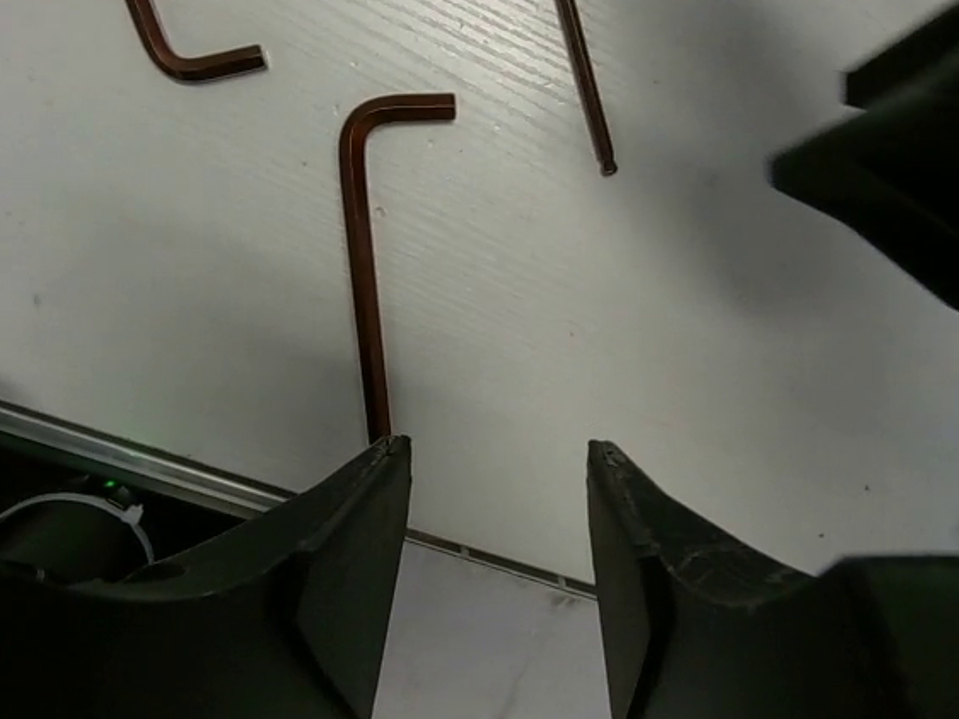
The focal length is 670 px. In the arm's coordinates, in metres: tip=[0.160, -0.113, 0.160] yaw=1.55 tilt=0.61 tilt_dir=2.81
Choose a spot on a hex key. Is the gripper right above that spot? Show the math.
Hex key: pixel (400, 106)
Spot straight below the gripper: (436, 302)
Gap right in the image ≈ -0.012 m
Gap up in the image ≈ 0.079 m
Image right, in the arm's axes = (cos(yaw), sin(yaw)) = (cos(1.55), sin(1.55)) = (0.021, 1.000)
Image up, in the arm's axes = (-sin(yaw), cos(yaw)) = (-1.000, 0.021)
Move = gap right · image right + gap up · image up = -0.012 · (0.021, 1.000) + 0.079 · (-1.000, 0.021) = (-0.079, -0.010) m
Target = tip + move = (0.160, -0.113) + (-0.079, -0.010) = (0.081, -0.123) m
Distance to move = √((-0.079)² + (-0.010)²) = 0.080 m
Lined up (within 0.02 m)? 0.080 ≥ 0.02, so no
